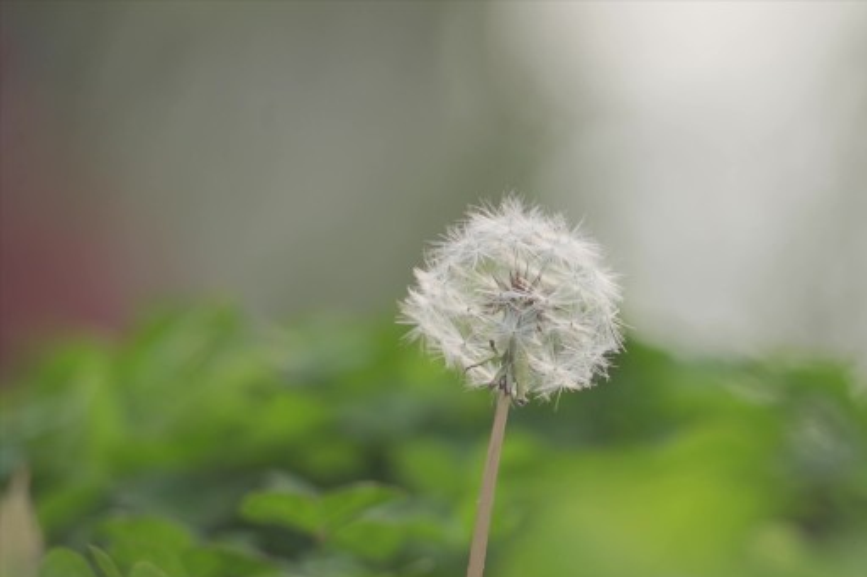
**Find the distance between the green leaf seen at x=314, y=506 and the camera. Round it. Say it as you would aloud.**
fifty centimetres

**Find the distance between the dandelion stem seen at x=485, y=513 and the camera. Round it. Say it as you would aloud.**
thirty-nine centimetres

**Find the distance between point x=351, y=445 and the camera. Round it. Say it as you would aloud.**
sixty-six centimetres

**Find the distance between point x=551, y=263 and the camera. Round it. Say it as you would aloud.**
forty-four centimetres

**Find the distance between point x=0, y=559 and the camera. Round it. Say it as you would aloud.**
thirty-eight centimetres

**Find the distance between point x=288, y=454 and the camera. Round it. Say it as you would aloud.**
sixty-five centimetres

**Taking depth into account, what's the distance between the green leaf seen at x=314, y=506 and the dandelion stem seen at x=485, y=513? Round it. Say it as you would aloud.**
twelve centimetres

